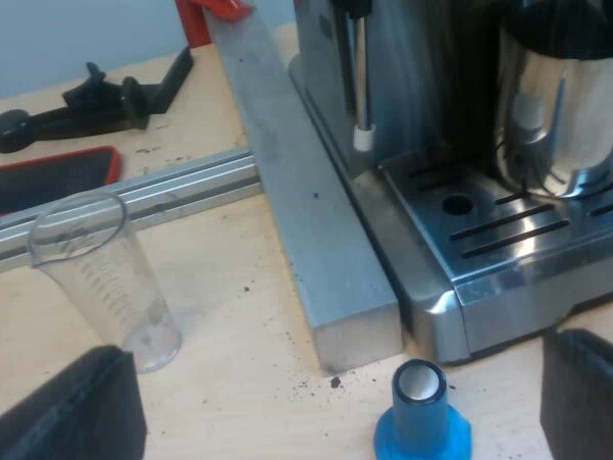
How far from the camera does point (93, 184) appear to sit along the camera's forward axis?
0.53 meters

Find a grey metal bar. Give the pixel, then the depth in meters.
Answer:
[300,203], 0.413 meters

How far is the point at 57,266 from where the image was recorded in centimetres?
31.6

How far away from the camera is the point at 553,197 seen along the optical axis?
14.48 inches

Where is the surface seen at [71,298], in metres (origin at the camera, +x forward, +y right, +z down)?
(0.340, -0.127, 0.037)

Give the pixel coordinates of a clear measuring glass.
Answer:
[107, 279]

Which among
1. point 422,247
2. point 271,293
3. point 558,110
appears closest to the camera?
point 558,110

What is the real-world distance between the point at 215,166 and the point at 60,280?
0.19 metres

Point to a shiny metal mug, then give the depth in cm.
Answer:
(566, 97), 32.5 cm

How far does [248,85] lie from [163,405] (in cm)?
27.9

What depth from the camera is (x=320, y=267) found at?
369 mm

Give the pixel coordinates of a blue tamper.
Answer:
[423,423]

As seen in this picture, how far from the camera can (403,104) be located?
0.39 m

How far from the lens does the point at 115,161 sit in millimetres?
547

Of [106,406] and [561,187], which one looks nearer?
[106,406]

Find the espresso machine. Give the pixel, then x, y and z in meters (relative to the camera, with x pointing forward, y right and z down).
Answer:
(393, 62), at (0.370, 0.052, -0.100)

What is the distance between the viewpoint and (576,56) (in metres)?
0.31

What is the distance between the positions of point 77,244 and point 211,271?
0.367ft

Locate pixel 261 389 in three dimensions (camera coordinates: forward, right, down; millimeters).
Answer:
(374, -27, 96)

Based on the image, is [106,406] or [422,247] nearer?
[106,406]

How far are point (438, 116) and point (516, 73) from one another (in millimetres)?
76

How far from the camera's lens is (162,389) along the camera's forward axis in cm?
38.6
